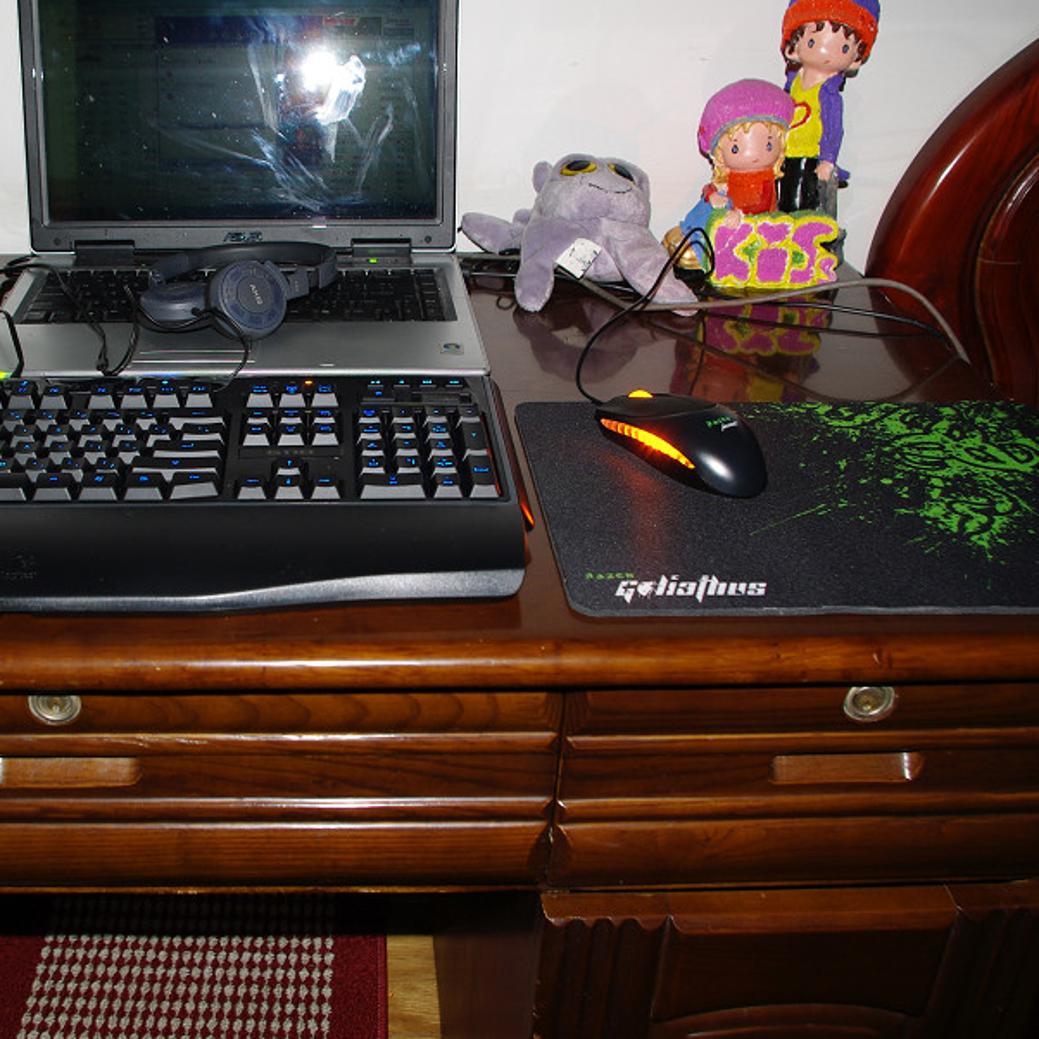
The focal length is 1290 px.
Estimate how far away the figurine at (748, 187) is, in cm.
104.8
